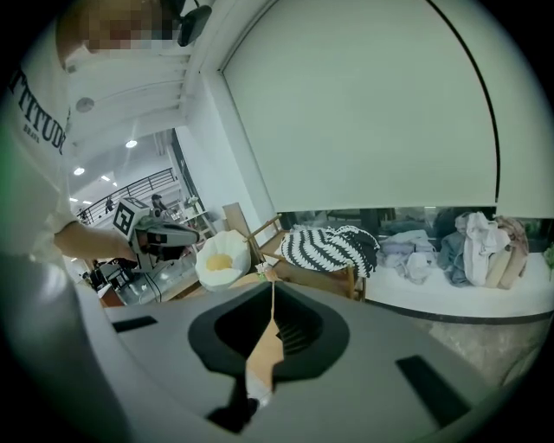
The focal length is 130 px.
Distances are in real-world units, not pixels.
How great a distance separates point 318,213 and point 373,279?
1.125m

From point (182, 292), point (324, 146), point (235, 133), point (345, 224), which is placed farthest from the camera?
point (182, 292)

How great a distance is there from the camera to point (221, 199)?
1.951 m

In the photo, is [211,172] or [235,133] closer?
[235,133]

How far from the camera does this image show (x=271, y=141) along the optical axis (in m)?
1.028

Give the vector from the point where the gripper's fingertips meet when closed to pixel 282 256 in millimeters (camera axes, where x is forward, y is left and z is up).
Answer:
(662, -51, -164)

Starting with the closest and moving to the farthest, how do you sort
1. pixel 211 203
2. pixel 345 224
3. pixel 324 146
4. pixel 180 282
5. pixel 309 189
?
pixel 324 146 < pixel 309 189 < pixel 345 224 < pixel 180 282 < pixel 211 203

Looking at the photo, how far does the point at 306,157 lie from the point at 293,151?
0.130 meters

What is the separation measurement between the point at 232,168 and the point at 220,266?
48.79 inches

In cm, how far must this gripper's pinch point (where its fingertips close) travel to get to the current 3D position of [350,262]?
50.5

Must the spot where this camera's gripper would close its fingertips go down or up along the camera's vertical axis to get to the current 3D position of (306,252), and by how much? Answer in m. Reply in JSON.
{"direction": "down", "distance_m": 0.094}

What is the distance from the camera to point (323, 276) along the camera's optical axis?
79.2cm

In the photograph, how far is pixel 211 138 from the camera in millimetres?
1325

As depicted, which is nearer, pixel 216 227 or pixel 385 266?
pixel 385 266

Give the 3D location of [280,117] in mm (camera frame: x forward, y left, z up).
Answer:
(852, -36, 792)

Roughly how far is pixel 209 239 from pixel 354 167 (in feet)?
6.703

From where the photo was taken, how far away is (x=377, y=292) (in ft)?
2.299

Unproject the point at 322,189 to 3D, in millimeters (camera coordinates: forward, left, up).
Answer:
(919, -347, 225)

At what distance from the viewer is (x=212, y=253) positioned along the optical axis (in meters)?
1.819

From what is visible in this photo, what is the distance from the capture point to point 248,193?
4.213 feet

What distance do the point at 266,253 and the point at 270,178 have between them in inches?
28.92

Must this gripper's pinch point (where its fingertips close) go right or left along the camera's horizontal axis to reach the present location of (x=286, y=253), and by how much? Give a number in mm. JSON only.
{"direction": "right", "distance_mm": 65}

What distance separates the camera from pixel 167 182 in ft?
17.809

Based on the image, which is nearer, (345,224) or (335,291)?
(335,291)

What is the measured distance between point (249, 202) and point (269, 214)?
24.7 cm

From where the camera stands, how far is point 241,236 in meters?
1.794

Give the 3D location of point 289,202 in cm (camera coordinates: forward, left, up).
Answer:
(123.0, -13.5, 16.7)
